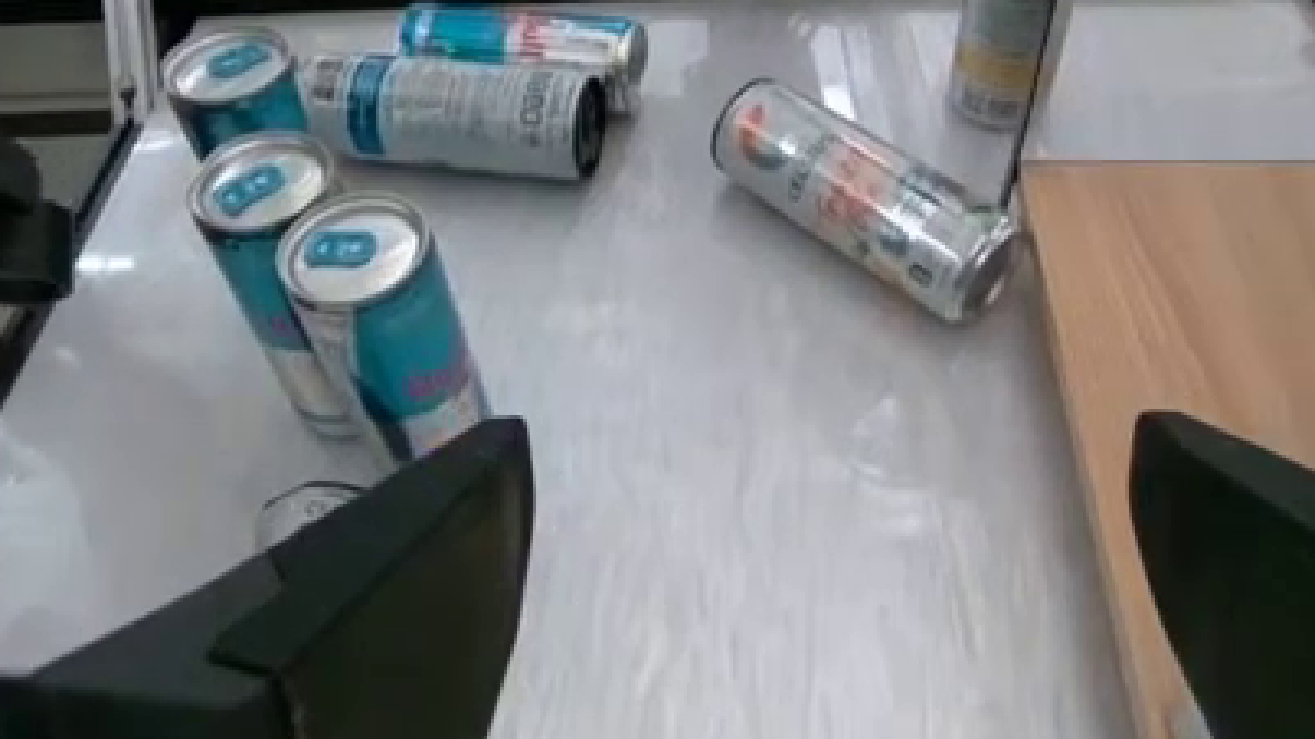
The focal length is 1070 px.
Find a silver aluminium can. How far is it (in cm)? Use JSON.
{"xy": [485, 119], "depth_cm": 53.9}
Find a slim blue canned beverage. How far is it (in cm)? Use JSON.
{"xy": [361, 269], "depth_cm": 35.9}
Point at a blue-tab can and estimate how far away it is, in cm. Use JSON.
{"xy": [266, 174], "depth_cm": 38.7}
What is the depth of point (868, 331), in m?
0.505
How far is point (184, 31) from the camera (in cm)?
66.7
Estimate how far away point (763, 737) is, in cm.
38.5
